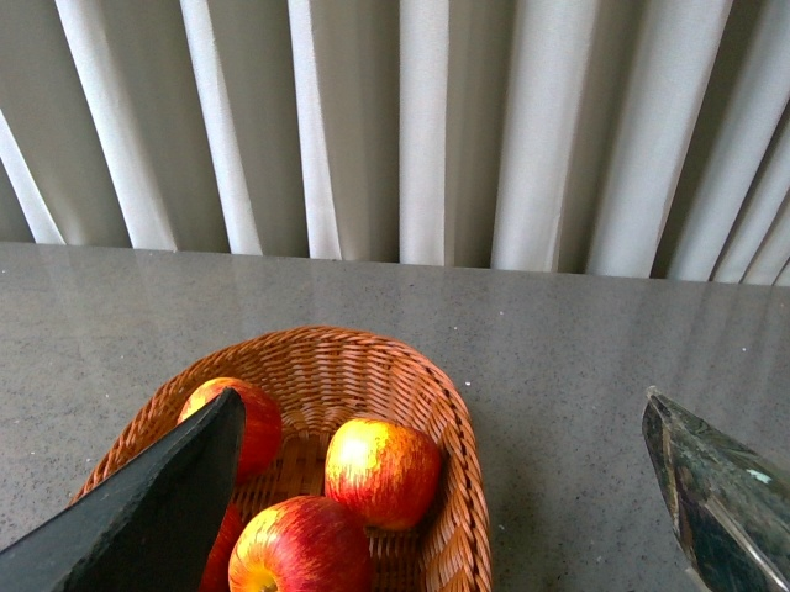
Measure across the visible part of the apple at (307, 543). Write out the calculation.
Real size ≈ 6.9 cm
Edge pixels: (236, 543), (368, 543)
Size in the image = 368 - 236 = 132 px
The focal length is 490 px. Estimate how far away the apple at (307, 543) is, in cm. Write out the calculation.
Depth = focal length · real size / size in the image = 490 · 6.9 / 132 = 25.6 cm
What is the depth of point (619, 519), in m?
0.35
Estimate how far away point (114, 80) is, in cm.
58.9
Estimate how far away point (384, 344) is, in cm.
40.8
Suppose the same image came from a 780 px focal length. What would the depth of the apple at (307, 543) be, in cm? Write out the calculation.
Depth = focal length · real size / size in the image = 780 · 6.9 / 132 = 40.8 cm
